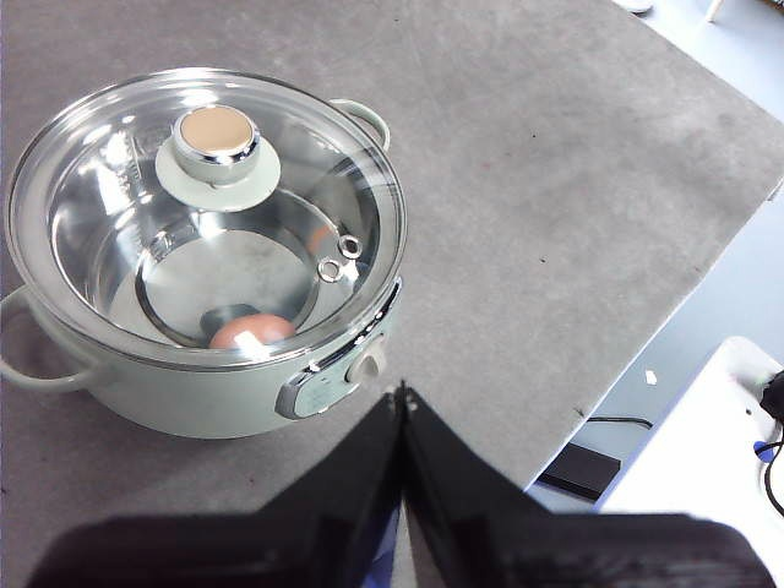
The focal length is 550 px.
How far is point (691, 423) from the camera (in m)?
0.50
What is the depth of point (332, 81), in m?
0.65
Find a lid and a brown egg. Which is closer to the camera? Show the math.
Lid: pixel (202, 248), depth ~ 47.2 cm
Brown egg: pixel (267, 327), depth ~ 36.7 cm
Comparison: 36.7 < 47.2
Closer to the camera: brown egg
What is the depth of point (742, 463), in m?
0.48
